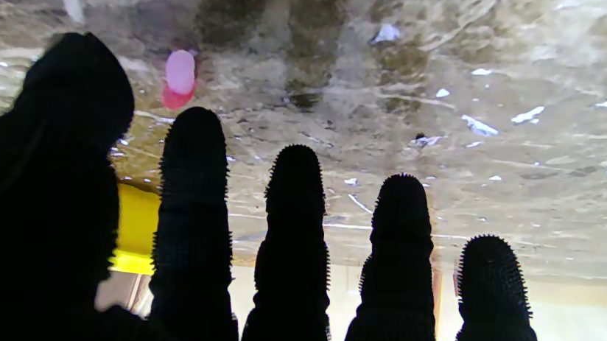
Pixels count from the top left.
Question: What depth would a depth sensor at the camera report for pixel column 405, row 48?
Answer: It's roughly 10.6cm from the lens.

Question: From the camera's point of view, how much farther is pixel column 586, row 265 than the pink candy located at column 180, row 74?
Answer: I'd say 26.2cm.

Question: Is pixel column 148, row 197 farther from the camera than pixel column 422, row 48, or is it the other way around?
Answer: That's pixel column 148, row 197.

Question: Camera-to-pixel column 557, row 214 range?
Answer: Maybe 23.6cm.

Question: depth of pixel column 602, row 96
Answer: It's 12.2cm away.

